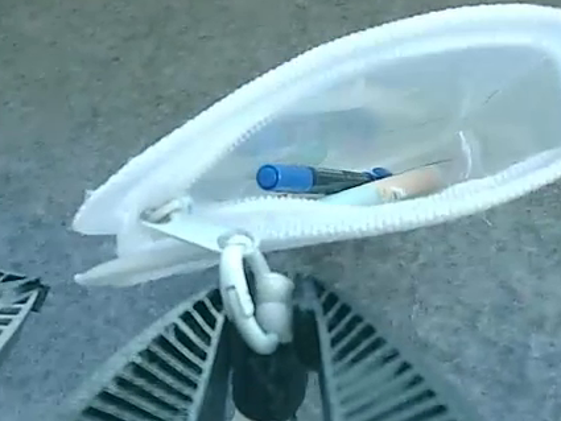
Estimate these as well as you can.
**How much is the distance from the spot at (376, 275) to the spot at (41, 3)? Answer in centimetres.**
42.7

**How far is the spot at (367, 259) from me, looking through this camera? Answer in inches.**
11.9

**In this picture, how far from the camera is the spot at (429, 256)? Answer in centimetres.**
29.4

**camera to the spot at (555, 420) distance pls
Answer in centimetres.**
23.8

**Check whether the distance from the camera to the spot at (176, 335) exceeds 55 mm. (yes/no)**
Yes

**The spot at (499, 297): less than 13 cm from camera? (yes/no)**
No

